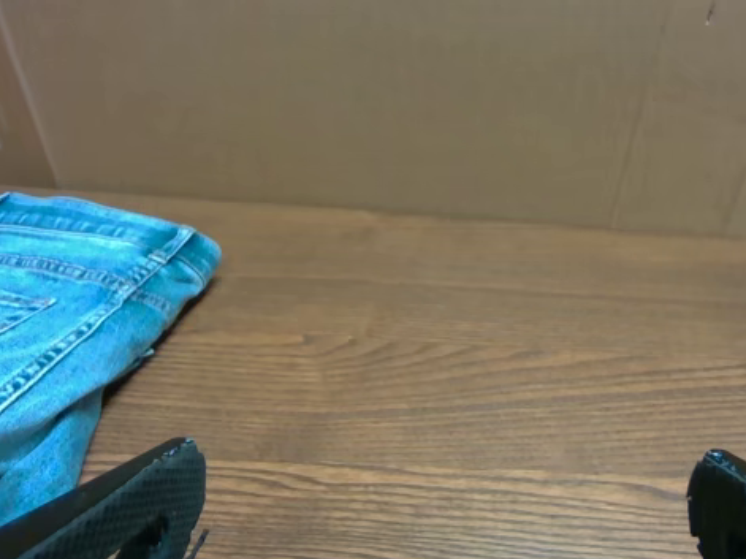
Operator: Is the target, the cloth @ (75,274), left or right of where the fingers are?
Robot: Left.
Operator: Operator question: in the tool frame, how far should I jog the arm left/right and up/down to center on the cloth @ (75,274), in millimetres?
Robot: Left by 268 millimetres and down by 80 millimetres.
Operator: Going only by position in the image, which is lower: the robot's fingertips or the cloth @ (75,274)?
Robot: The robot's fingertips.
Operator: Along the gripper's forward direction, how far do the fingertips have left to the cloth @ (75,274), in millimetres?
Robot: 258 millimetres.
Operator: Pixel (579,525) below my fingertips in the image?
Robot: Yes.
